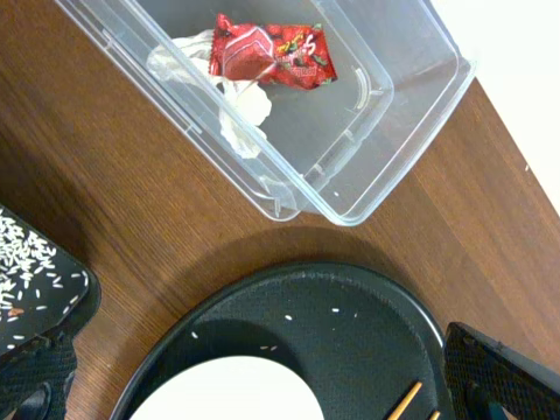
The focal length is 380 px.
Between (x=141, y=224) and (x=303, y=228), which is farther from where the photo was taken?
(x=303, y=228)

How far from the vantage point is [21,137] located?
0.853 feet

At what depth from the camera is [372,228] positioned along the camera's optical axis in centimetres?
38.9

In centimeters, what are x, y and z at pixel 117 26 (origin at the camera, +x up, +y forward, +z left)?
(13.5, 27.2, 12.0)

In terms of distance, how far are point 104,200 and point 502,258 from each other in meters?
0.450

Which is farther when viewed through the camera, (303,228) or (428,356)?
(428,356)

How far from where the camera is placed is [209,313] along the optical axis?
0.315m

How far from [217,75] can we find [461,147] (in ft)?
0.994

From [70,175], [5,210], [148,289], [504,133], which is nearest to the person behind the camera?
[5,210]

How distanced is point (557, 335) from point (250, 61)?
0.529 metres

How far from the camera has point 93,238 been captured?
0.281 m

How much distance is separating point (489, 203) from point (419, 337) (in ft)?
0.600

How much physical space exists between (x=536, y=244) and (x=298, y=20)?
406 millimetres

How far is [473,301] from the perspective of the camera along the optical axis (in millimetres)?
450

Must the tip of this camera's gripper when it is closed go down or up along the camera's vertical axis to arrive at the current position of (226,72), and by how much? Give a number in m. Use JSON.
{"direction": "up", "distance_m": 0.136}

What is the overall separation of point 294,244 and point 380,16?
8.45 inches

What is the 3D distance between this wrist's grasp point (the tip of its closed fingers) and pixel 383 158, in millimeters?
229

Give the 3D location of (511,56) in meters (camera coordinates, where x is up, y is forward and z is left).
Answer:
(0.159, 0.402, -0.240)

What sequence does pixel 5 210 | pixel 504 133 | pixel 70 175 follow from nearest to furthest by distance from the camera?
pixel 5 210 → pixel 70 175 → pixel 504 133

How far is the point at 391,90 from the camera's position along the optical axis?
37.5 centimetres

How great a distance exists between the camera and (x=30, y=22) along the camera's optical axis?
0.262 m

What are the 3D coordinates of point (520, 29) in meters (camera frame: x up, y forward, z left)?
(0.176, 0.377, -0.234)

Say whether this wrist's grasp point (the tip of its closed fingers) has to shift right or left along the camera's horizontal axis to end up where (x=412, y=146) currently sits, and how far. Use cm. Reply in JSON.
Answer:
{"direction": "right", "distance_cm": 10.2}

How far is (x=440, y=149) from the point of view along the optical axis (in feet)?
1.402

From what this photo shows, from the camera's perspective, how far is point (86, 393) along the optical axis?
10.98 inches

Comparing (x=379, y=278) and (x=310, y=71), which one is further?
(x=379, y=278)

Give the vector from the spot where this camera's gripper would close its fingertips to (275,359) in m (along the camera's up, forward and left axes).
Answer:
(-0.101, 0.246, -0.002)
